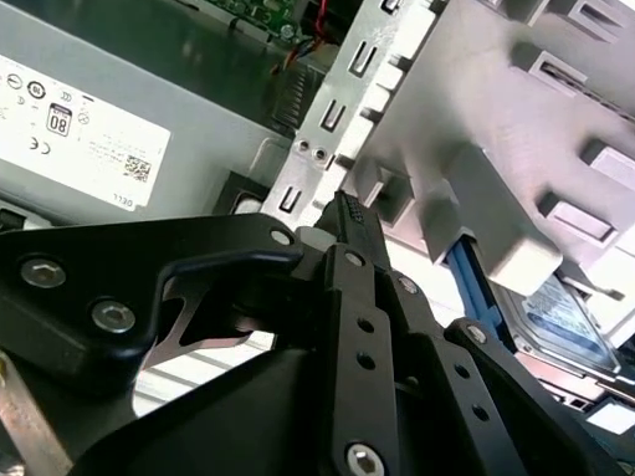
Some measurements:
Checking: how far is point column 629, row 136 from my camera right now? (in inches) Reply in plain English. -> Point column 629, row 136 lies at roughly 13.7 in from the camera.
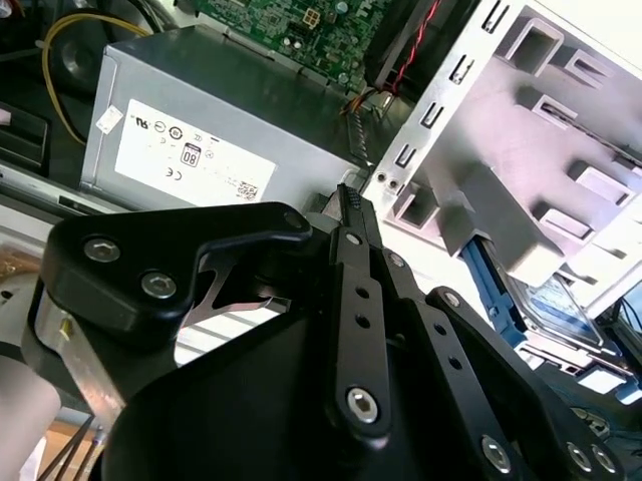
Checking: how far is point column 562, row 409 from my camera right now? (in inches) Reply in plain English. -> Point column 562, row 409 lies at roughly 3.5 in from the camera.
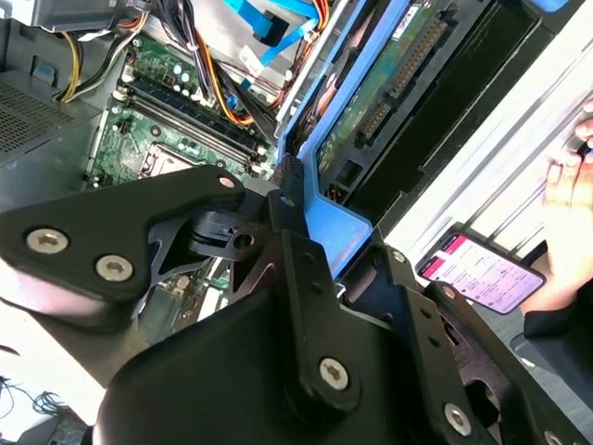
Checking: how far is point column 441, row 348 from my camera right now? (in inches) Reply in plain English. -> Point column 441, row 348 lies at roughly 3.4 in from the camera.
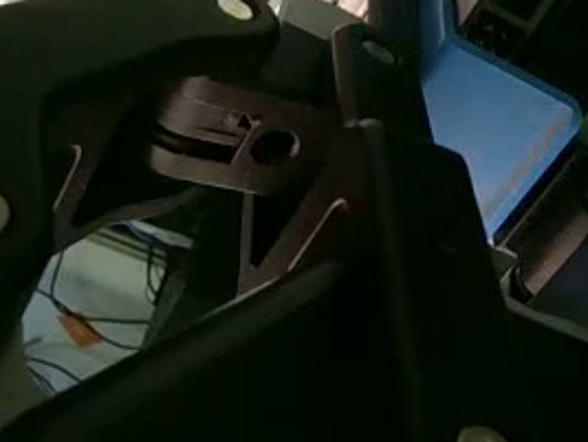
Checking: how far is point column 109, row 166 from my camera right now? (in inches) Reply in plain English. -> Point column 109, row 166 lies at roughly 4.3 in from the camera.
